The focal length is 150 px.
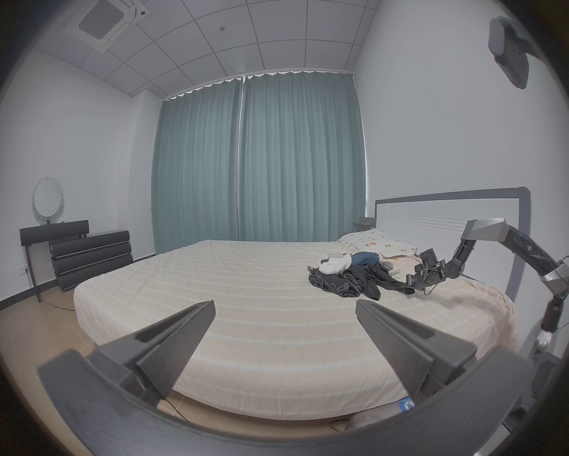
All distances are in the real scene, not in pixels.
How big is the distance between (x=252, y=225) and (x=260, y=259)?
1.04 meters

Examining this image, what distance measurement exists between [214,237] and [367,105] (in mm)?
2735

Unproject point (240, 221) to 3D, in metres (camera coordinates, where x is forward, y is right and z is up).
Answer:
(2.032, -0.588, 0.094)

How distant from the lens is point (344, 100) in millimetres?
1714

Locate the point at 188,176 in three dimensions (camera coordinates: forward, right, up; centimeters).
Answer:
(200.6, -142.0, 77.1)

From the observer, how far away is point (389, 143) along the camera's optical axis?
1.19 metres

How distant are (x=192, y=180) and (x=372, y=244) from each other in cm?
237.8

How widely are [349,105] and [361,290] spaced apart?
237.8 cm

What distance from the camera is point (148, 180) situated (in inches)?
78.51

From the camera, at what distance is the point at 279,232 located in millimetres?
2012

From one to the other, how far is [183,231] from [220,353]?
231.0cm

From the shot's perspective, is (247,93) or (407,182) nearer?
(407,182)

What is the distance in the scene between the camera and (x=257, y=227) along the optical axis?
202.6 cm

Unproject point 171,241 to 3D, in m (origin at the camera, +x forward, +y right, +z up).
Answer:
(2.161, -1.831, -0.221)

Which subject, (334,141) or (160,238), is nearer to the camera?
(334,141)

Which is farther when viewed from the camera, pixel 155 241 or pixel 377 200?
pixel 155 241

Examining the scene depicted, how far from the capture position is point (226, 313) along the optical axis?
458 mm

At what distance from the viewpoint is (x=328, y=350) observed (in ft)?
1.02

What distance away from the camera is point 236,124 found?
187.0 centimetres

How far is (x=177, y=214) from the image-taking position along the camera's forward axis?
82.38 inches

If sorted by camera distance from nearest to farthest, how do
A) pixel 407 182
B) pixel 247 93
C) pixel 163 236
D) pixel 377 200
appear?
pixel 407 182 → pixel 377 200 → pixel 247 93 → pixel 163 236

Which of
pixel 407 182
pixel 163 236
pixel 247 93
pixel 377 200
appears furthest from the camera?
pixel 163 236

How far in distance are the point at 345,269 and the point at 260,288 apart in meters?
0.40
